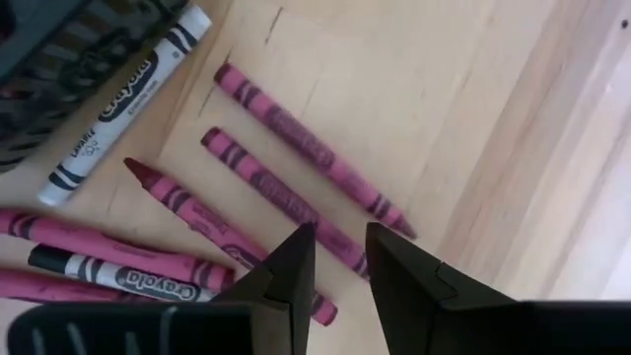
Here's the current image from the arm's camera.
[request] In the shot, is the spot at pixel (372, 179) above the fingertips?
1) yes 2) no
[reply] 1) yes
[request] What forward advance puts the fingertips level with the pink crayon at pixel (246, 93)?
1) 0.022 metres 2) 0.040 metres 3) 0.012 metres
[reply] 1) 0.022 metres
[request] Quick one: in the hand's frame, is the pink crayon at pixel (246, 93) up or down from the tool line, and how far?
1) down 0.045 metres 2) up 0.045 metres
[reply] 2) up 0.045 metres
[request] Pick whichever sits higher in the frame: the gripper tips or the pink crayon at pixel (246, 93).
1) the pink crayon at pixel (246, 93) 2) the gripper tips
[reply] 1) the pink crayon at pixel (246, 93)
